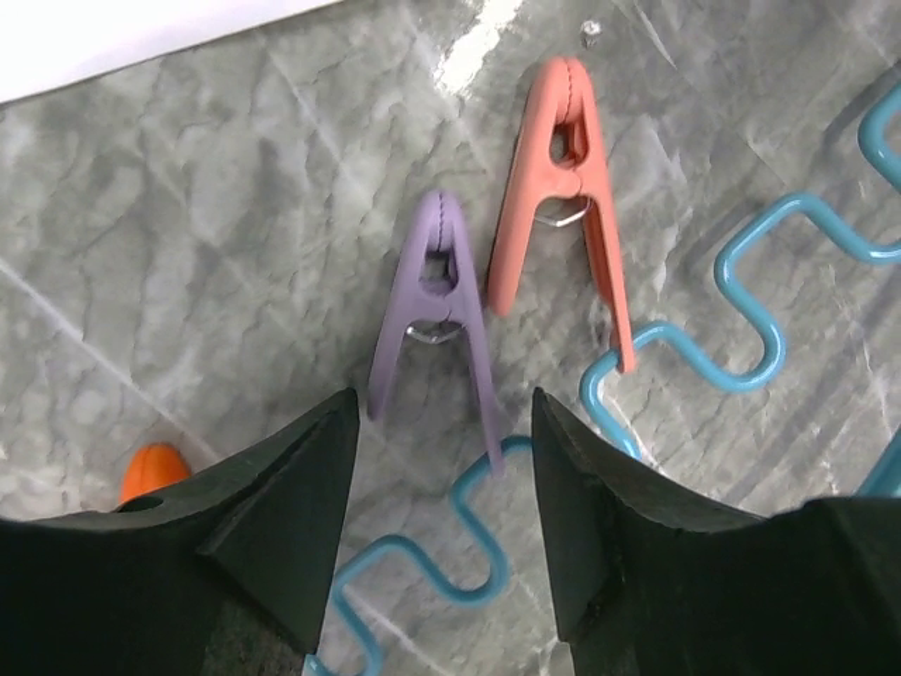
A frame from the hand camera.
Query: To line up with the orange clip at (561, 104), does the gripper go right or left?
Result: right
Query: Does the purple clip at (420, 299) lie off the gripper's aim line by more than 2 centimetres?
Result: yes
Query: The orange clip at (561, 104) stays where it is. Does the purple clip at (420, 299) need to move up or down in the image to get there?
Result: up
